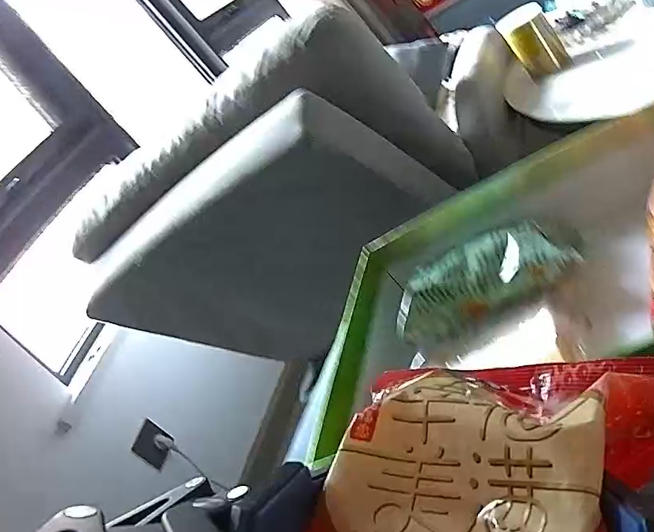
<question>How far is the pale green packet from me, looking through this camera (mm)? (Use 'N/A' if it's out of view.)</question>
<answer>The camera is 350 millimetres from the pale green packet.</answer>
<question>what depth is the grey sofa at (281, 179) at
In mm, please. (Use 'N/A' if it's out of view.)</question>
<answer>644 millimetres from the camera.</answer>
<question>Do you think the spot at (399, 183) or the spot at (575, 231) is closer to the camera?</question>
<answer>The spot at (575, 231) is closer.</answer>
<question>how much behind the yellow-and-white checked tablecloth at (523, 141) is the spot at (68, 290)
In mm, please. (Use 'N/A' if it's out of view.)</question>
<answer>N/A</answer>
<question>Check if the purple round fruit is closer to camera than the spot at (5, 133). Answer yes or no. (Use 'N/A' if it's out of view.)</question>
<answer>N/A</answer>
